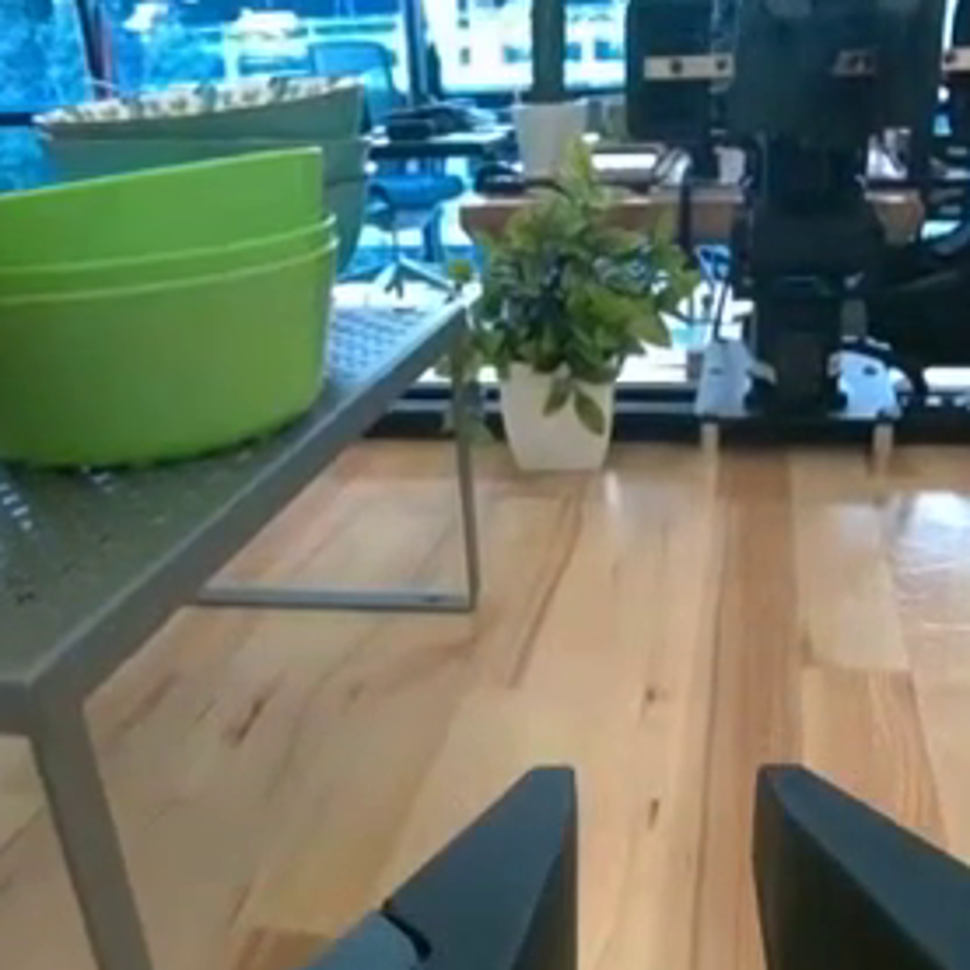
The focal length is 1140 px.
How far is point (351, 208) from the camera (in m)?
0.420
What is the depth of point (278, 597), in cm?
53.9
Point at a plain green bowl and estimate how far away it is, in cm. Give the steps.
Location: (113, 376)
Endpoints: (137, 289), (163, 458)
Size in the image = sqrt((163 - 137)^2 + (458 - 289)^2) = 171 px
Actual size: about 4.3 cm
Depth = focal length * actual size / size in the image = 1140 * 4.3 / 171 = 28.7 cm
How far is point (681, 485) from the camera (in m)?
0.656
